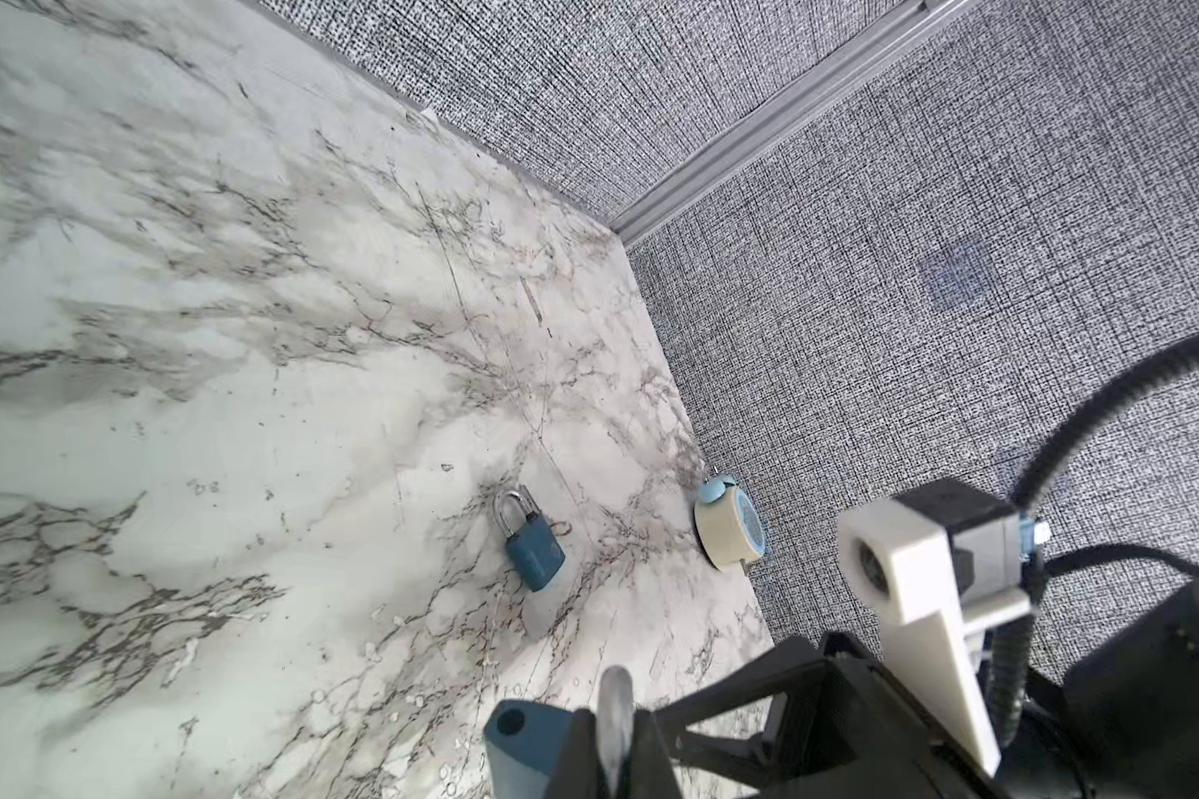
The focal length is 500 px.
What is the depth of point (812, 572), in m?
0.702
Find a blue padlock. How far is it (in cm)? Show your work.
Pixel: (533, 546)
Edge pixels: (505, 489), (549, 581)
Size in pixels = sqrt((549 - 505)**2 + (581 - 489)**2) = 102 px
Real size ~ 6.4 cm
Depth = focal length * real size / size in pixels = 500 * 6.4 / 102 = 31.4 cm
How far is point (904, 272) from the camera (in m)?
0.624
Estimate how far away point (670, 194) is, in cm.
73.0
